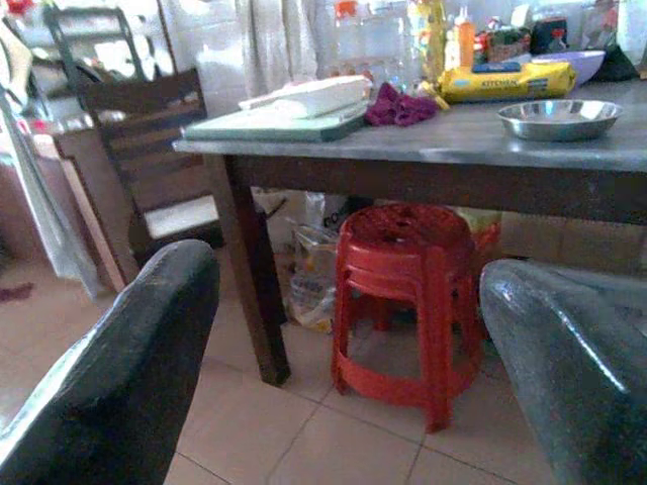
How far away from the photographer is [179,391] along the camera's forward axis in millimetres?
75

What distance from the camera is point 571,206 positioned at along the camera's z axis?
54.6cm

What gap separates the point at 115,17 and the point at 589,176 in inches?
60.87

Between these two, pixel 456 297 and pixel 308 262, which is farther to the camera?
pixel 308 262

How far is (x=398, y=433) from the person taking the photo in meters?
1.00

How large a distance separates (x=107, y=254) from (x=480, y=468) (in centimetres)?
143.7

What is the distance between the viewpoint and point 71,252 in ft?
5.31

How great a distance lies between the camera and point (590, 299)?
0.07 m

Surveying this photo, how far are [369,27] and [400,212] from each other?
58.2 cm

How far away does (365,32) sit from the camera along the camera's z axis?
47.25 inches

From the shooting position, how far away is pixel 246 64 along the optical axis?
1402 mm

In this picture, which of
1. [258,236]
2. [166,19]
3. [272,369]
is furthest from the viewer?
[166,19]

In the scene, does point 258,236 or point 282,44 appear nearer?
point 258,236

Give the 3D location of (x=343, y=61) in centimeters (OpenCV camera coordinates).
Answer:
(4.5, -55.7, 126.7)

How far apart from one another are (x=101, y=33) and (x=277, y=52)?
0.60m

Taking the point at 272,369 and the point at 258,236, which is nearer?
the point at 258,236

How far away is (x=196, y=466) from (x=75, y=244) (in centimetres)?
107.4

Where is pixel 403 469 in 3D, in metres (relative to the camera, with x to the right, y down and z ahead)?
(0.169, 0.515, 0.921)

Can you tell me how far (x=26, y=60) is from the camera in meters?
1.23

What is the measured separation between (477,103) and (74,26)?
1276mm

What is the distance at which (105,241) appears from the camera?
152.8cm

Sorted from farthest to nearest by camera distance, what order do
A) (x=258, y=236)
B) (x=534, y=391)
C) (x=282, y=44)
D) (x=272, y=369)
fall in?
(x=282, y=44), (x=272, y=369), (x=258, y=236), (x=534, y=391)

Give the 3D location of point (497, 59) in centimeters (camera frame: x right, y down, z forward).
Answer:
(39.9, -42.9, 96.4)
